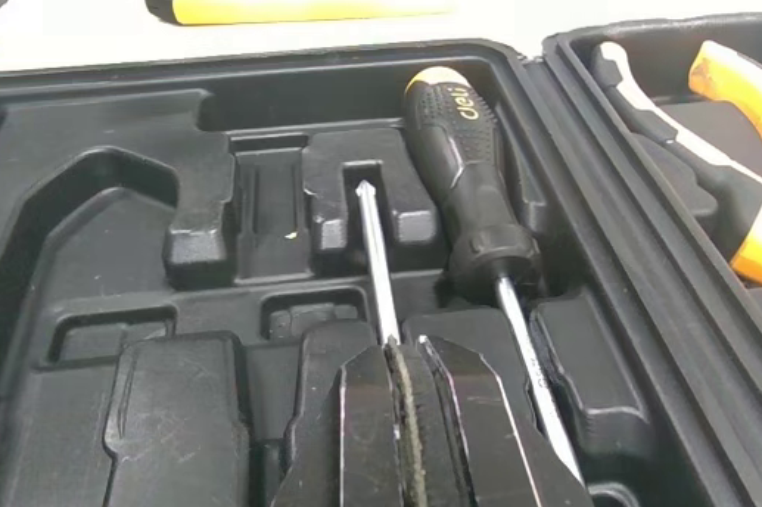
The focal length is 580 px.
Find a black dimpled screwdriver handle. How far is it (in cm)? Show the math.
Location: (453, 136)
Opposite edges: (430, 194), (500, 171)
Size in pixels = sqrt((500 - 430)^2 + (194 - 171)^2) = 74 px
True size ≈ 1.9 cm
Distance = focal length * true size / size in pixels = 580 * 1.9 / 74 = 14.9 cm
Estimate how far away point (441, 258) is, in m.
0.15
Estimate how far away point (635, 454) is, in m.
0.11
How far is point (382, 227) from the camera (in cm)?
15.4
